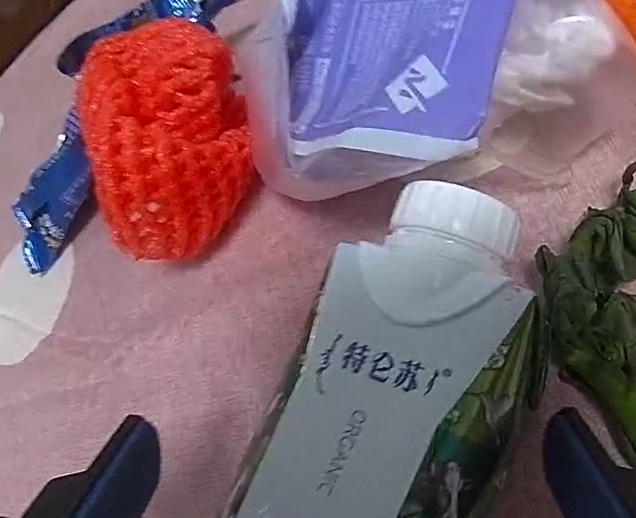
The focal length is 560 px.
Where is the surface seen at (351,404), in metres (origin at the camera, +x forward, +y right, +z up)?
(0.102, 0.006, -0.027)

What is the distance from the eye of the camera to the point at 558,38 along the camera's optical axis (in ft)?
0.42

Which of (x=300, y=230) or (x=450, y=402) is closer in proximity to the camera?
(x=450, y=402)

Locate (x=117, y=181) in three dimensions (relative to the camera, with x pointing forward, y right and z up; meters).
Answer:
(0.147, -0.055, 0.021)

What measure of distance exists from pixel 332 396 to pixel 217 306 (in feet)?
0.30

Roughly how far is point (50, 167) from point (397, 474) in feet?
0.63

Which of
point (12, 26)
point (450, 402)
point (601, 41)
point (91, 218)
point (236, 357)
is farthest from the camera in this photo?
point (12, 26)

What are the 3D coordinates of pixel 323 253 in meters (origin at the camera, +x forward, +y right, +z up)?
(0.181, 0.002, 0.002)

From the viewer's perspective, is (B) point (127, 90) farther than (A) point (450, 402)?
Yes

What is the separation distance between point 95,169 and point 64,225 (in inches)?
3.61

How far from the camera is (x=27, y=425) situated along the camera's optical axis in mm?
202

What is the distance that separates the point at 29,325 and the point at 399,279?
0.19m

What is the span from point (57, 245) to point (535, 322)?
0.21 metres

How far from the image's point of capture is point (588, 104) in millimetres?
141

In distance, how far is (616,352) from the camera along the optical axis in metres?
0.12

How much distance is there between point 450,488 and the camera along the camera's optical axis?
9.1 cm

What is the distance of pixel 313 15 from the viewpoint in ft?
0.49

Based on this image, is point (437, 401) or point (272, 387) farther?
point (272, 387)

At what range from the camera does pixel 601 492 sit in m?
0.08

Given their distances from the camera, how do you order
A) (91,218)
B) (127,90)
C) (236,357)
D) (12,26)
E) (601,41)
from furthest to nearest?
(12,26), (91,218), (236,357), (127,90), (601,41)

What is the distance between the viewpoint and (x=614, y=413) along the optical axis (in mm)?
113

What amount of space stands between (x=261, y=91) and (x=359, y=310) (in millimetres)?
61

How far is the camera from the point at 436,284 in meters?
0.11
